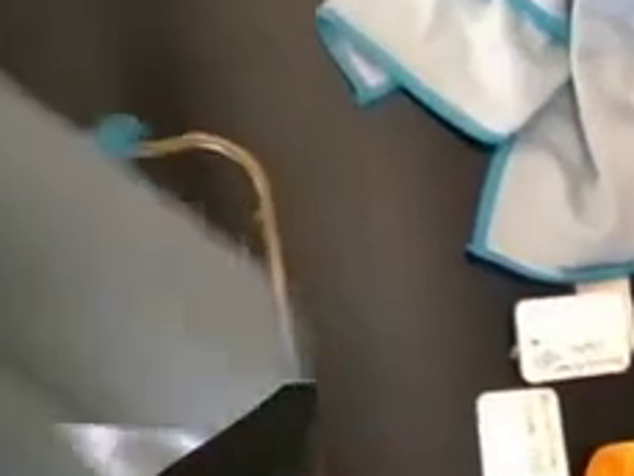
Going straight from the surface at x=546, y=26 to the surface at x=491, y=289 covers 12cm.
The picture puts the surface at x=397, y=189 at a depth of 40cm.
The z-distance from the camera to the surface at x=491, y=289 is 39cm.
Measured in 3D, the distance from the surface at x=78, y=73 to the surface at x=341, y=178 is 12cm.
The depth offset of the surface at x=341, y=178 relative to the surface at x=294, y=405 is 30cm.
